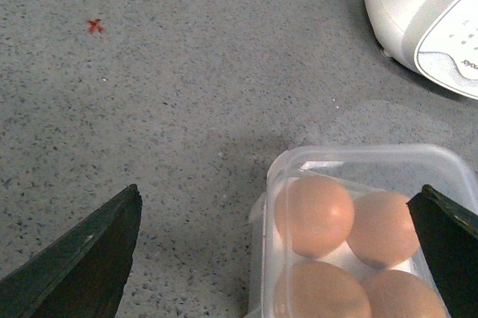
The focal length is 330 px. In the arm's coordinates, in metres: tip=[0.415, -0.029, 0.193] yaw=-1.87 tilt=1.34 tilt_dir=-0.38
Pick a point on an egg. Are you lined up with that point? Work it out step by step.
Egg: pixel (313, 207)
Where the gripper would land if lowered straight down: (195, 305)
Offset right in the picture ≈ 0.042 m
Offset up in the picture ≈ 0.032 m
Picture right, in the arm's axes = (cos(yaw), sin(yaw)) = (cos(-1.87), sin(-1.87)) = (-0.295, -0.956)
Picture up, in the arm's axes = (-sin(yaw), cos(yaw)) = (0.956, -0.295)
Move = offset right × picture right + offset up × picture up = 0.042 × (-0.295, -0.956) + 0.032 × (0.956, -0.295) = (0.018, -0.050) m
New position = tip + move = (0.415, -0.029) + (0.018, -0.050) = (0.433, -0.079) m
Distance to move = √(0.018² + (-0.050)²) = 0.053 m
Lined up (within 0.02 m)? 0.053 ≥ 0.02, so no
